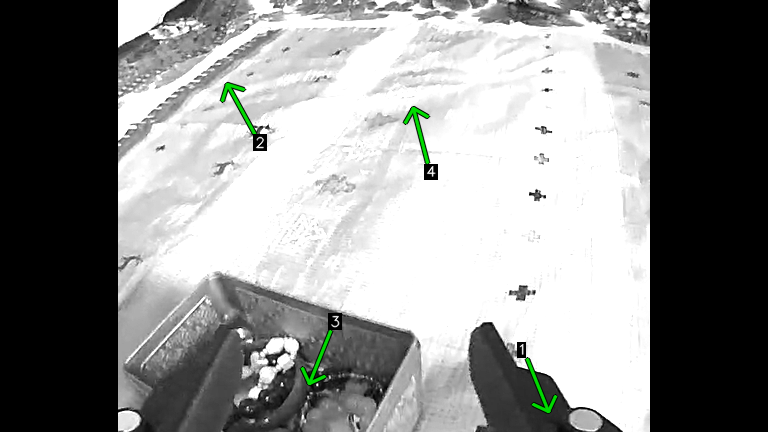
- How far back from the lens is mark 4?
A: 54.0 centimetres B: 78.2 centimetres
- A
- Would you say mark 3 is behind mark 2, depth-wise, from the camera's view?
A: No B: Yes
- A
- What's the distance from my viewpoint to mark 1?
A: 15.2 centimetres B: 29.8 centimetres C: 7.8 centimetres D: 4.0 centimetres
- C
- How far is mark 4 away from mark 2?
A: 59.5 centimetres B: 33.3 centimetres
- B
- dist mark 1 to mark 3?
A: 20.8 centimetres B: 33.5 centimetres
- A
